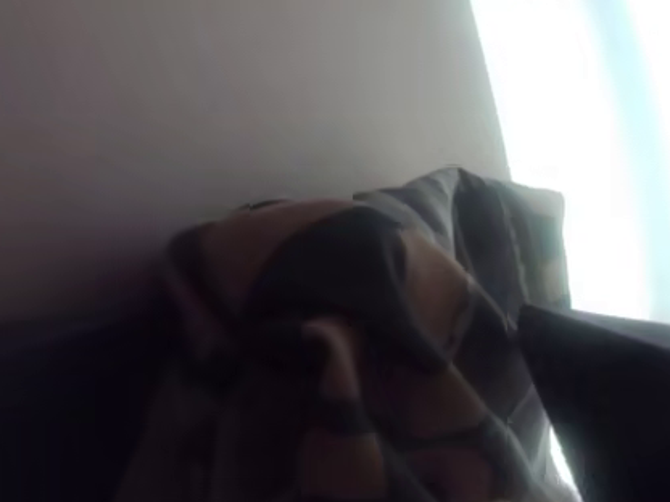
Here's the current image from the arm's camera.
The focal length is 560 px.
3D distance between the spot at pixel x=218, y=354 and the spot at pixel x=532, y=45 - 63.9cm.
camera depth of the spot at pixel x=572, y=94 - 58.7cm.
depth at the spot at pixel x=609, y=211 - 58.2cm.
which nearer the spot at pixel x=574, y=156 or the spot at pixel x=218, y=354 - The spot at pixel x=218, y=354.
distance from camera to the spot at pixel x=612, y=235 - 58.4cm.
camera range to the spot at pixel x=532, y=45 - 60.2cm.
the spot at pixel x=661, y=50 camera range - 52.7cm.
